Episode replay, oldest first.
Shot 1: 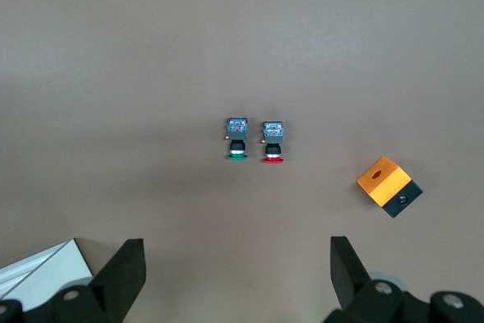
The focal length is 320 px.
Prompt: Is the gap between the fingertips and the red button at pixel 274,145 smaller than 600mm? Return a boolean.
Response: true

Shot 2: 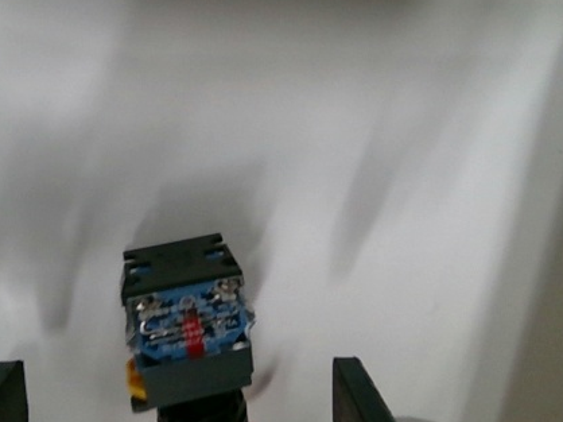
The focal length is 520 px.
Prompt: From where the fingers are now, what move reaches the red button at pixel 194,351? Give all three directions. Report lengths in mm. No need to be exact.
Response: That's 5mm right, 12mm up and 14mm back.

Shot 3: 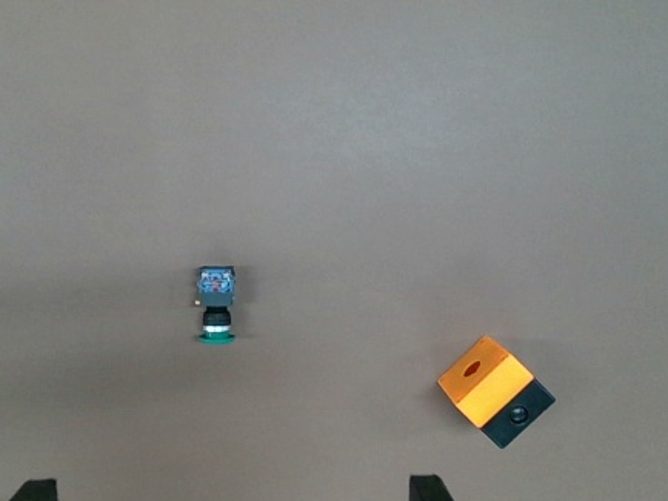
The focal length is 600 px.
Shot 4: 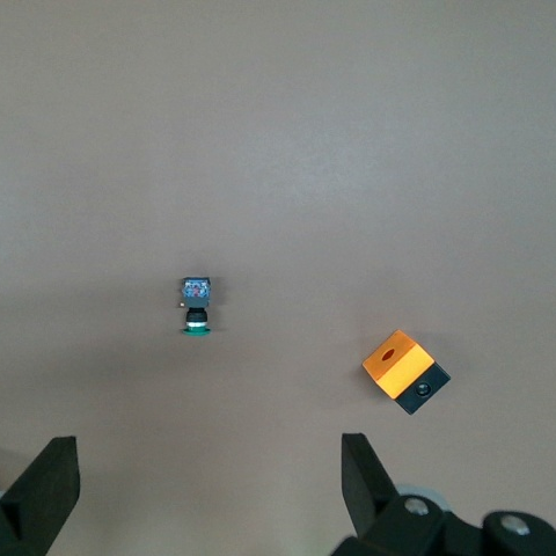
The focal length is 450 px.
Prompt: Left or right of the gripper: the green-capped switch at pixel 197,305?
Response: Left!

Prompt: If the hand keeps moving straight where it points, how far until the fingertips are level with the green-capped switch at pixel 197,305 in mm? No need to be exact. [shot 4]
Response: 441mm forward.

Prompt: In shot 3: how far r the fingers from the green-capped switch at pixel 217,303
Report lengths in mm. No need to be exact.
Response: The green-capped switch at pixel 217,303 is 442mm away.

